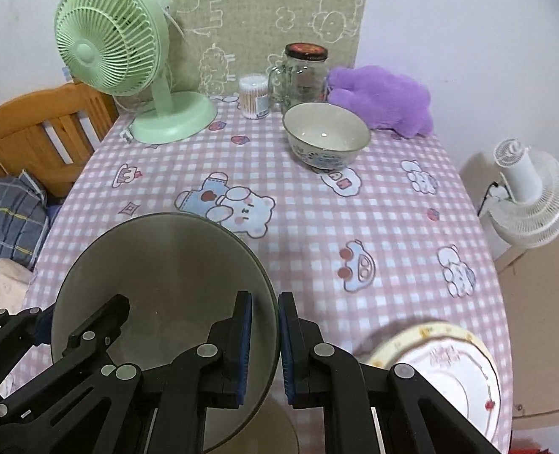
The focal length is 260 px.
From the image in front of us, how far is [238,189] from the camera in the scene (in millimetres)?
352

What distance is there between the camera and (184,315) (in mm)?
155

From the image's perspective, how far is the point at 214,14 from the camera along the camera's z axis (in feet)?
1.166

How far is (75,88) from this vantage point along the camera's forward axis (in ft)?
1.319

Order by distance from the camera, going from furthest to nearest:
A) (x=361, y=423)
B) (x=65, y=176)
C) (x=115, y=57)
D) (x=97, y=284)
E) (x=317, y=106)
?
(x=65, y=176)
(x=317, y=106)
(x=115, y=57)
(x=97, y=284)
(x=361, y=423)

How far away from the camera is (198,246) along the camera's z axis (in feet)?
0.469

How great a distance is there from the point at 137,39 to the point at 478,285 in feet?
1.821

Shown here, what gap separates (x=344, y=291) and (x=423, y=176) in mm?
265

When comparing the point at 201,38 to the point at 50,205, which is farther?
the point at 50,205

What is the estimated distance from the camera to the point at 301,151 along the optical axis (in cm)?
33.2

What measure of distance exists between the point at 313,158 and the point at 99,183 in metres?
0.343

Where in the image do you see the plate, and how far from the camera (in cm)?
[445,362], 19.6 cm

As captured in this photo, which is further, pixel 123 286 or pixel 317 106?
pixel 317 106

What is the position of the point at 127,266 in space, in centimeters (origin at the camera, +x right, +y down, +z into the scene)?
(-9.4, 2.4, 14.1)

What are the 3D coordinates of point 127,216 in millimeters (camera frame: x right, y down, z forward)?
(-211, -15, 319)

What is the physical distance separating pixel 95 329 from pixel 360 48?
1.881 feet

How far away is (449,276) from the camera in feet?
0.963

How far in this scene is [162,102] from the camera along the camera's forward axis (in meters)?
0.407
